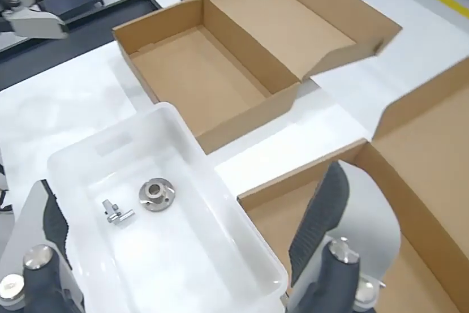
For the round metal hub seen at (156,193), is its width over 90 millimeters?
[A] No [B] Yes
A
For this image, determine the depth of the round metal hub seen at (156,193).
[A] 433 millimeters [B] 238 millimeters [C] 131 millimeters
A
